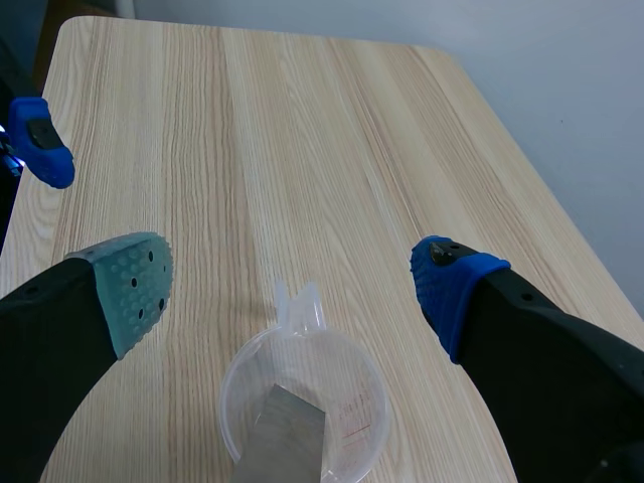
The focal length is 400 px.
So is the point at [146, 410] further from the camera than 25 inches, would you say? Reply YES or NO.
Answer:
NO.
The point at [276, 274] is less than 29 inches from camera, true? Reply YES or NO.
Answer:
YES.
Farther one, the point at [303, 399] or the point at [439, 213]?
Answer:
The point at [439, 213].
Tell which is farther away: the point at [621, 41] or the point at [517, 335].
Answer:
The point at [621, 41].
Quick one: depth of the point at [518, 453], in inches?
Answer:
3.4 inches.
If I drew a straight line from the point at [303, 399] to the point at [621, 41], how long would it be, in inches?
Answer:
27.4 inches.
I need the actual distance from the point at [439, 213] to the point at [517, 335], not the on-screen one. [inches]
Answer:
14.7 inches.
